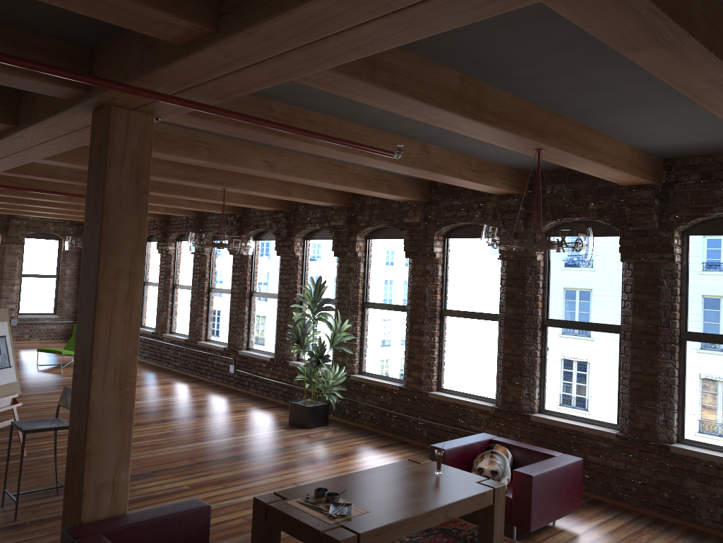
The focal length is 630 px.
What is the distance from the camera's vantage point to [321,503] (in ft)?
14.0

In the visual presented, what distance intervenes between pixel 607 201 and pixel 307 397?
18.0 ft

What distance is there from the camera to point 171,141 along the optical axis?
18.6 ft

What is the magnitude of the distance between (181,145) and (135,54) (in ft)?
8.18

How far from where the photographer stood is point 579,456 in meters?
6.47

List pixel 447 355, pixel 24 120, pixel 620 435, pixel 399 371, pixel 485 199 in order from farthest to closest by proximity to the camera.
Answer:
pixel 399 371, pixel 447 355, pixel 485 199, pixel 620 435, pixel 24 120

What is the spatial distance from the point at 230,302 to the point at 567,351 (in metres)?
6.56

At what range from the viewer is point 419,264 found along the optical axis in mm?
8240

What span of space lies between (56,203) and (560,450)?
9958 mm

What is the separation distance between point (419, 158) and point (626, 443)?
11.3ft

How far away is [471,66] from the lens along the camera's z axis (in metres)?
3.72

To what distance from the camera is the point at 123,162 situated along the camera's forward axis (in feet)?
12.7

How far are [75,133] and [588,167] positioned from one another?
4112 millimetres

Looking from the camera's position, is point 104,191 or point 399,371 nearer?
point 104,191

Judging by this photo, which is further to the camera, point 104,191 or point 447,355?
point 447,355

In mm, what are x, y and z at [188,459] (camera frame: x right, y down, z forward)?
(-1905, 2396, 6903)

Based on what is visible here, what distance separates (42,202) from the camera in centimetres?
1174

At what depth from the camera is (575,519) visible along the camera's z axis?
5.72 metres

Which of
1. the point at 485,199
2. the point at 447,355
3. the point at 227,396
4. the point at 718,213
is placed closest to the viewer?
the point at 718,213

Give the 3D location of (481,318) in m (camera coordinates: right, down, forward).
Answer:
(1.47, 0.93, 7.67)

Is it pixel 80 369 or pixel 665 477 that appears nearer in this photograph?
pixel 80 369

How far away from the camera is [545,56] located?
3506 millimetres

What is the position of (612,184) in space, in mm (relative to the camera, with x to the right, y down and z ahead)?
(2564, -588, 6390)
